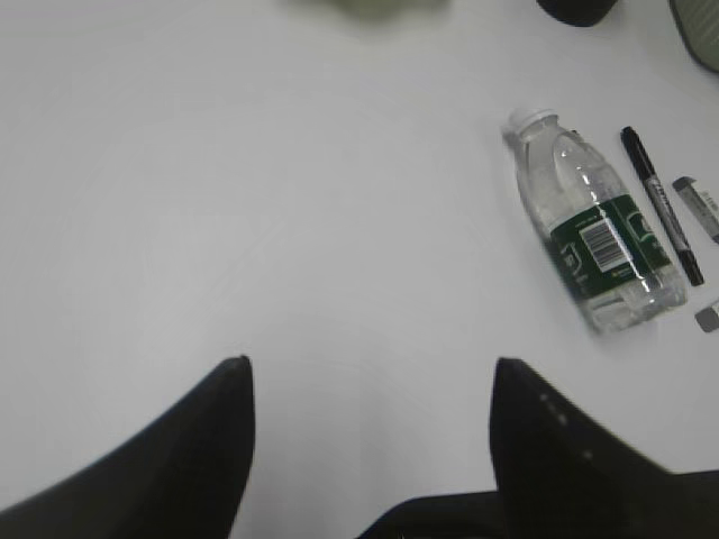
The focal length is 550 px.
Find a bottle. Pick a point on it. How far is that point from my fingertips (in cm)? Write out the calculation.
Where the fingertips would meet: at (372, 413), depth ≈ 12.0 cm
Bottle: at (620, 275), depth ≈ 35.6 cm
Ahead = object depth - fingertip depth = 35.6 - 12.0 = 23.6 cm
Right of the fingertips ≈ 16.4 cm
Down from the fingertips ≈ -1.9 cm
Total distance = √(ahead² + right² + down²) = √(23.6² + 16.4² + (-1.9)²) = 28.8 cm
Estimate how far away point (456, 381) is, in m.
0.35
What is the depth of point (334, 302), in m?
0.35
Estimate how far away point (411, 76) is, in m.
0.44
